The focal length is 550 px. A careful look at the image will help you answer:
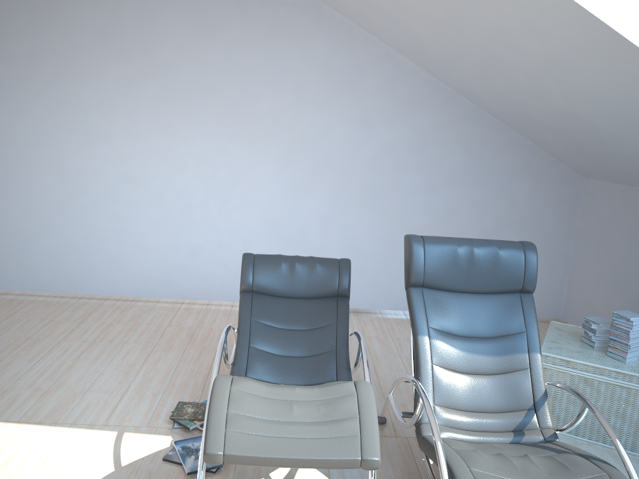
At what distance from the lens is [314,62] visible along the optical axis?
5.12 m

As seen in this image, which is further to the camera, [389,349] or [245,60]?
[245,60]

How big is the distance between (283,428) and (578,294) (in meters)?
4.28

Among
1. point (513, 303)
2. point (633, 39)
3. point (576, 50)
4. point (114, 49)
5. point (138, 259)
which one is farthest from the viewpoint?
point (138, 259)

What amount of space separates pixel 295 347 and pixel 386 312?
2.45 m

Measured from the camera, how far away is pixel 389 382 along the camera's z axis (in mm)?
4092

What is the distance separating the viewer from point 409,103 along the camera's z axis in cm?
523

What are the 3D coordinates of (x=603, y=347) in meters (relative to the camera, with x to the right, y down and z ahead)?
(1.87, 0.71, 3.65)

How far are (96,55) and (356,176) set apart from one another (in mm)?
2635

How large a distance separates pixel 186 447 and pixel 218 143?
300 centimetres

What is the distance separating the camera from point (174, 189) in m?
5.30

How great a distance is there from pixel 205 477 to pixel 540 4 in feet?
9.31

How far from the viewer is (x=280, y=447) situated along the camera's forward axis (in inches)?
77.9

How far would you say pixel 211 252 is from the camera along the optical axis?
5.44 meters

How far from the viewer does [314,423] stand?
215 cm

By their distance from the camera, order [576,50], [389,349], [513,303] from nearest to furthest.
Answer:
[576,50] < [513,303] < [389,349]

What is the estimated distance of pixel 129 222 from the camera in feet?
17.5

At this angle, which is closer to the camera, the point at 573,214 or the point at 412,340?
the point at 412,340

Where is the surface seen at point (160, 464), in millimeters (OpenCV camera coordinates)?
(-846, 1197, 2937)

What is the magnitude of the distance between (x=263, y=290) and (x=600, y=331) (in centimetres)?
222

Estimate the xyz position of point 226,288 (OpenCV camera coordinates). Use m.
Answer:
(-0.92, 0.49, 5.52)

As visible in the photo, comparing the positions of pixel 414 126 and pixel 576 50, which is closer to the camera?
pixel 576 50

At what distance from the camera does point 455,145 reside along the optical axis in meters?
5.32
